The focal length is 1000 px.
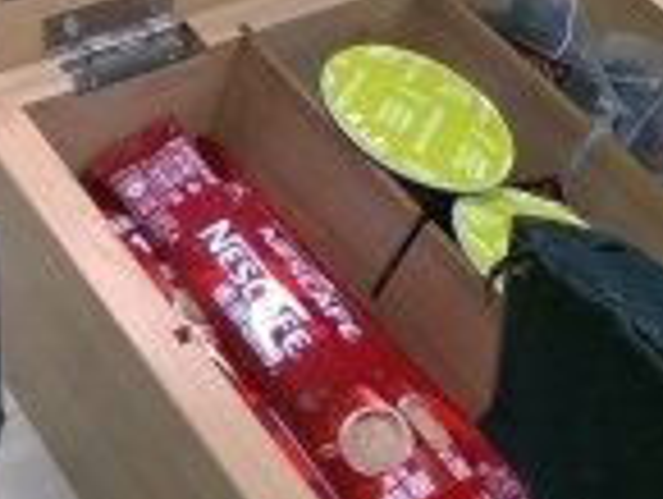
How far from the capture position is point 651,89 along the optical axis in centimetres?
30.9

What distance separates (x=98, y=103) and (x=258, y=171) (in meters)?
0.052

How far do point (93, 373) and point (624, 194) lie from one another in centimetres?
14.8

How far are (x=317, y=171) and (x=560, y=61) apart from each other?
92mm

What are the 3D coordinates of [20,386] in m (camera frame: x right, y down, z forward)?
(-0.080, 0.035, 0.246)

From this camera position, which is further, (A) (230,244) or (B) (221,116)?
(B) (221,116)

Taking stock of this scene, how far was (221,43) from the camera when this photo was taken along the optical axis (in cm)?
25.2

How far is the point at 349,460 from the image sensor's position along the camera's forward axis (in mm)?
208

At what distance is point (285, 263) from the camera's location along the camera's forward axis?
0.795ft

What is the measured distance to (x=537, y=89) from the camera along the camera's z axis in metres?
0.283

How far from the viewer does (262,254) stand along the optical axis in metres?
0.232

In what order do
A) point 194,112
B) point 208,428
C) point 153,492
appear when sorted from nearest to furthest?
point 208,428 → point 153,492 → point 194,112

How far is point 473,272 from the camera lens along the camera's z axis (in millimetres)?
229

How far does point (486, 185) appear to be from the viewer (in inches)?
9.84

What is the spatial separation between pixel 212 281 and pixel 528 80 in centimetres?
11.2

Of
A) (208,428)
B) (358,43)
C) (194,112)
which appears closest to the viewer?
(208,428)

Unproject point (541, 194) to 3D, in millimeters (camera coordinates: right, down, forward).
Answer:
(56, -15, 286)

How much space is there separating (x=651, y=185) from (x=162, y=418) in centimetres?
14.7

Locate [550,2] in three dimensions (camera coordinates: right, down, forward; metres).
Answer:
(0.063, -0.072, 0.304)

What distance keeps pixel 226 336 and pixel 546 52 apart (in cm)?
13.9

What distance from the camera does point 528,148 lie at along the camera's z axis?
0.288 meters

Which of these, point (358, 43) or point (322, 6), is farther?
point (358, 43)

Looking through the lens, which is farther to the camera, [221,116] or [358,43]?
[358,43]
